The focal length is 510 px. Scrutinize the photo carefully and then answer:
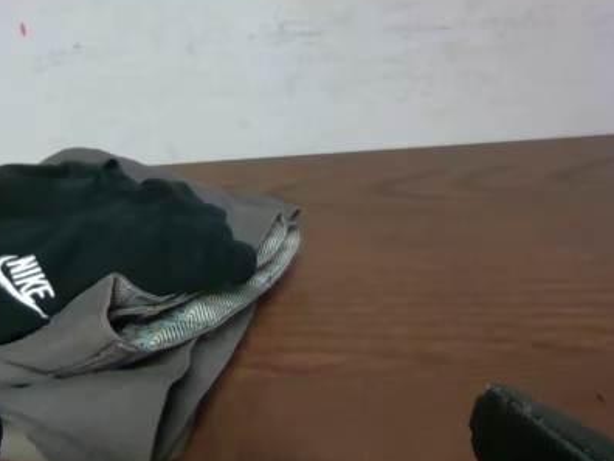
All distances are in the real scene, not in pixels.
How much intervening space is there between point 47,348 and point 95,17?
16.63 inches

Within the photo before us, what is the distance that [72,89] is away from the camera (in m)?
0.547

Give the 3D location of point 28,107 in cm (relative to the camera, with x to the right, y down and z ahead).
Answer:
(-32.5, -14.4, 54.9)

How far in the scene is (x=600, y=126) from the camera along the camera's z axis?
67.4 cm

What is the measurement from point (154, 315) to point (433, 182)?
38.6 centimetres

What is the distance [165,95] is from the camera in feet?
1.863

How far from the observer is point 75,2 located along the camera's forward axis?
504 millimetres

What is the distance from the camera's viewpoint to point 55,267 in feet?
0.814

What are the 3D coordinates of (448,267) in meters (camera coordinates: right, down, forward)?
(0.113, 0.030, 0.430)

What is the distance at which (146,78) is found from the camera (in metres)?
0.555

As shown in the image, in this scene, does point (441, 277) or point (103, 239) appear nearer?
point (103, 239)

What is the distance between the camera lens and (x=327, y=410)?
30.3 cm

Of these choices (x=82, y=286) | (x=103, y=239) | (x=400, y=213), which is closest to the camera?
(x=82, y=286)

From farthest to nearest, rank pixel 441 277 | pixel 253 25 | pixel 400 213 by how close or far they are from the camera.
pixel 253 25
pixel 400 213
pixel 441 277

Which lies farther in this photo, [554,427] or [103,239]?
[103,239]

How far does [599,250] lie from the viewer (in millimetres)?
456

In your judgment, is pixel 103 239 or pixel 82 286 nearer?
pixel 82 286

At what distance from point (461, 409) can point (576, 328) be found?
0.390ft

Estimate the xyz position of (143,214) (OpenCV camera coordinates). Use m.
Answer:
(-0.101, -0.010, 0.301)

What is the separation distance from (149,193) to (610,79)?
0.575 meters

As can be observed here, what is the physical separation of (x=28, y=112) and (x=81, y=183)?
0.941 ft

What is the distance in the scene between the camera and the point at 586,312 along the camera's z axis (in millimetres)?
386

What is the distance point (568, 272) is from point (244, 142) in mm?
365
